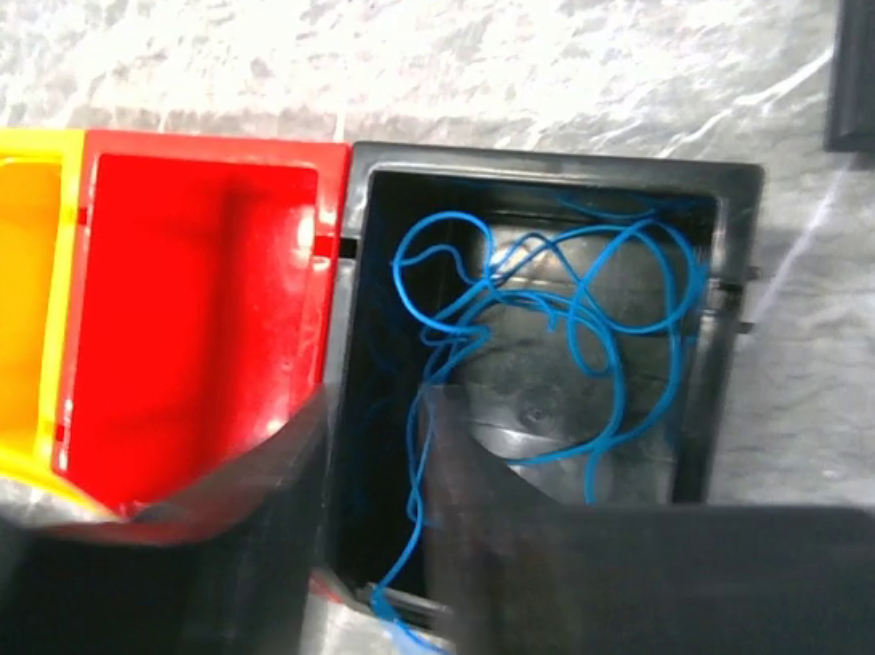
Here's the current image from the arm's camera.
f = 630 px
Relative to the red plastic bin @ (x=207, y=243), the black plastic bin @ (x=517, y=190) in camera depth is closer.
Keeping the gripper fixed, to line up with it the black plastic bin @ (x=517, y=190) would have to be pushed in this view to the left.
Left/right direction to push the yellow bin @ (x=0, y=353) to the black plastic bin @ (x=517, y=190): right.
